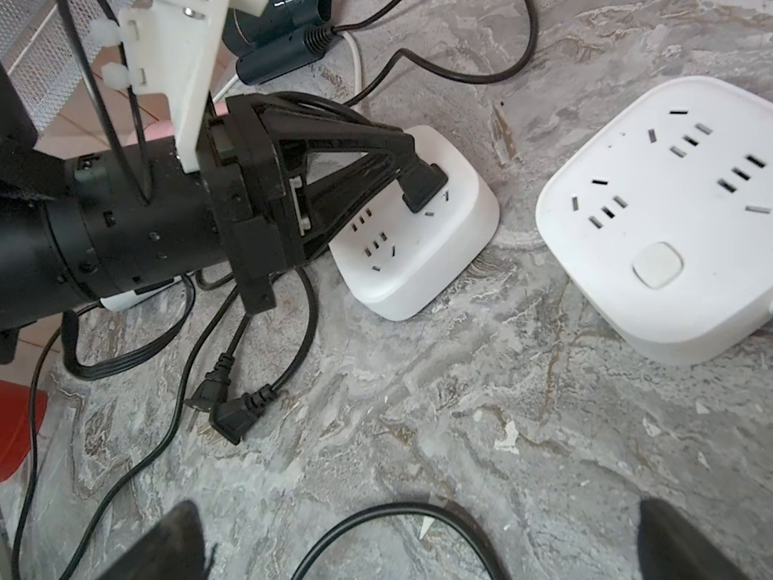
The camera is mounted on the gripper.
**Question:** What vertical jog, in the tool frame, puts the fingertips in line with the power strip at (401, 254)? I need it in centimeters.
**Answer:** down 3.0 centimeters

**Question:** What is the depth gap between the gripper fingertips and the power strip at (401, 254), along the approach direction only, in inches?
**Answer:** 6.9 inches

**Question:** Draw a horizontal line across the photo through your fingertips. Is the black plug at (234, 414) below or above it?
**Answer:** above

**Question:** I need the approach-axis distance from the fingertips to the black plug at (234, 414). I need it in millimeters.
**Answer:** 170 millimeters

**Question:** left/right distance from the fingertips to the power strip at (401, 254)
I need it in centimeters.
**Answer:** left 1.4 centimeters

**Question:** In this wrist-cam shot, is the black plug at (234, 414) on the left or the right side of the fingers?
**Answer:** left

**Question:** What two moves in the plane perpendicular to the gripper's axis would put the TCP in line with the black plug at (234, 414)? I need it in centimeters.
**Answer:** left 12.4 centimeters; down 13.6 centimeters

